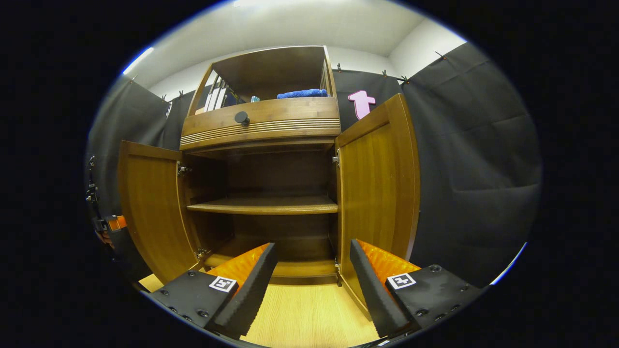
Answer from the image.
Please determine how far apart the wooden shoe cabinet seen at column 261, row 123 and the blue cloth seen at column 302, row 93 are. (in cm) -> 20.9 centimetres
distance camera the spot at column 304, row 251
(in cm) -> 69.5 centimetres
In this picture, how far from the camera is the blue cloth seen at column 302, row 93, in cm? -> 49.4 centimetres
